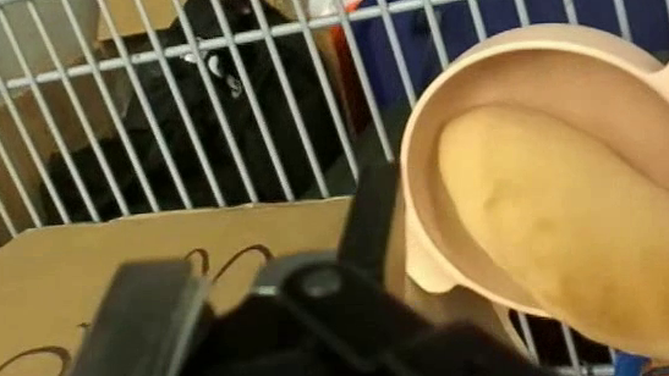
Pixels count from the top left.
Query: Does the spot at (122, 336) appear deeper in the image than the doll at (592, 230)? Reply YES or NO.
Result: NO
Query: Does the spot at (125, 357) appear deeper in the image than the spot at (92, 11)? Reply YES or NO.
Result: NO
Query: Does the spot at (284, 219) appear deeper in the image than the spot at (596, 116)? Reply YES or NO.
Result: YES
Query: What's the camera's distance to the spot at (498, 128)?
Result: About 34.3 centimetres.
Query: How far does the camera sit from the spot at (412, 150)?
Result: 34.4 centimetres from the camera.
